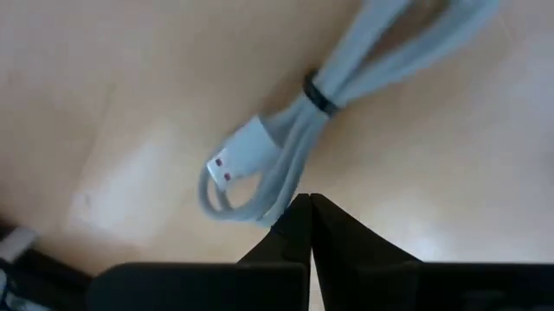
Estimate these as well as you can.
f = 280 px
1. Which has the larger depth value, the spot at pixel [286, 219] or the spot at pixel [113, 186]?
the spot at pixel [113, 186]
2. What's the z-distance of the spot at pixel [361, 25] from the camera?
9.5cm
3. Is the spot at pixel [391, 149] in excess of 7cm from the lens?
yes
4. Is the spot at pixel [293, 157] more than 6.8cm from where the picture was taken?
yes
